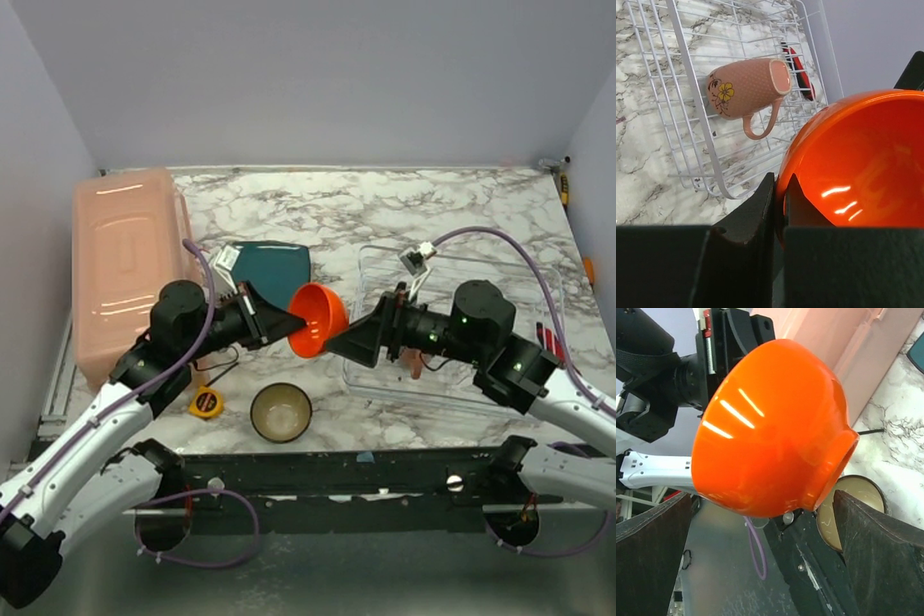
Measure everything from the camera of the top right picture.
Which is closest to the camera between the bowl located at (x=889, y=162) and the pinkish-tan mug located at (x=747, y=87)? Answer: bowl
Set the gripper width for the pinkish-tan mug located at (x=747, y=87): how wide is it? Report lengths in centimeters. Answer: 10.7
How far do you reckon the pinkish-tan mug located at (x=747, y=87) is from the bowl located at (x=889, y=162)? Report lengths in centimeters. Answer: 23.6
